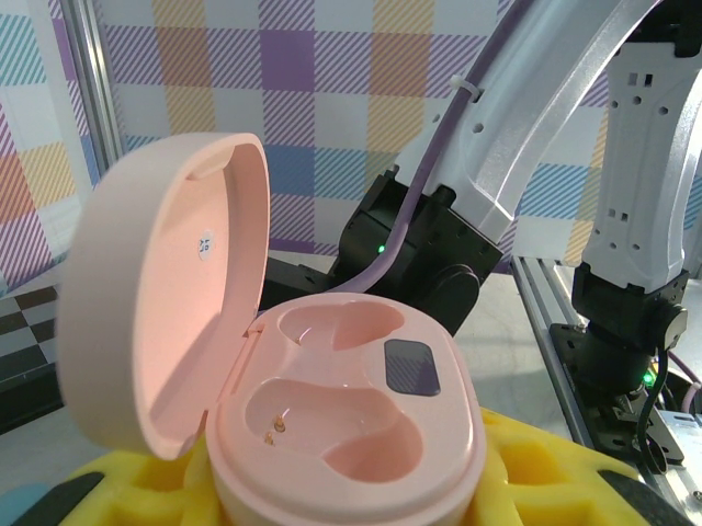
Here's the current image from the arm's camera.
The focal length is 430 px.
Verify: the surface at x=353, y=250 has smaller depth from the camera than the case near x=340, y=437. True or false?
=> false
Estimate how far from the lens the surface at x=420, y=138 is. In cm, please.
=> roughly 24.6 centimetres
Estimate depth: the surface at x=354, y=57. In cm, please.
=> roughly 65.8 centimetres
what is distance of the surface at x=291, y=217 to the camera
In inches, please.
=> roughly 31.3 inches
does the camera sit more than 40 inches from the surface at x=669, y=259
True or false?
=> false
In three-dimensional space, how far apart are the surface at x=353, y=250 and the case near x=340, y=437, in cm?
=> roughly 18.8 centimetres
